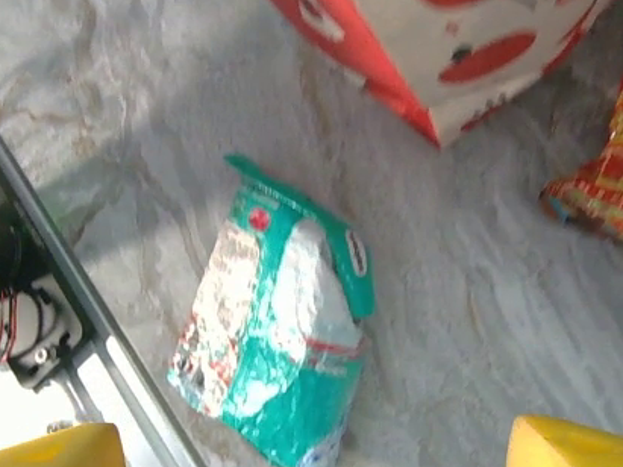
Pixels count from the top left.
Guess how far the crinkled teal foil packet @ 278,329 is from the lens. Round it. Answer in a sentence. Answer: It's 30 centimeters away.
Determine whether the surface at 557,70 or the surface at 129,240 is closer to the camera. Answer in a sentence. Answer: The surface at 557,70 is closer.
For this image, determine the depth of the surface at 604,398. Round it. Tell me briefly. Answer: About 28 centimeters from the camera.
